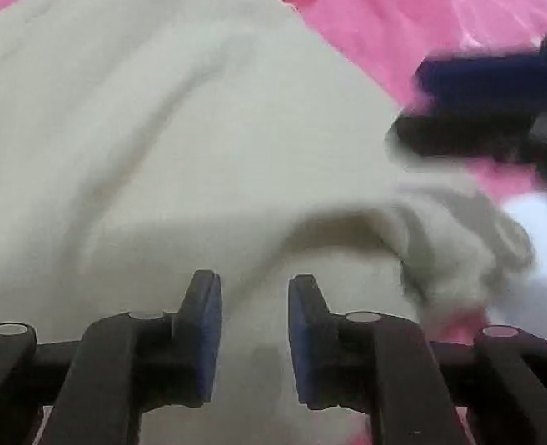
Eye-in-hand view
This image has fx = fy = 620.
The estimated depth of point (507, 152) from the camera is 16.5 centimeters.
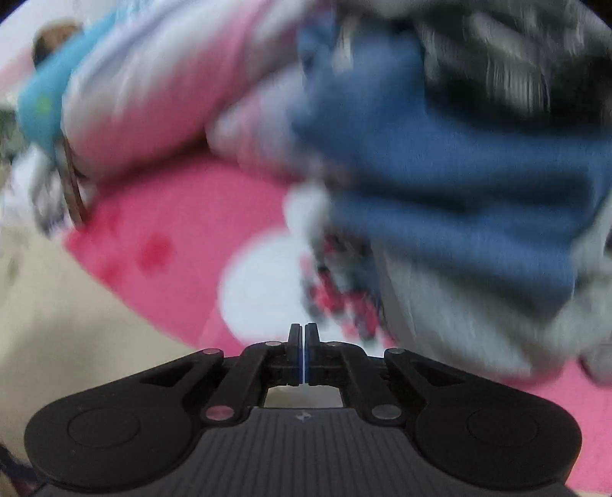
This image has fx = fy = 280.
The estimated depth of point (483, 464) from the camera is 3.4 centimeters.
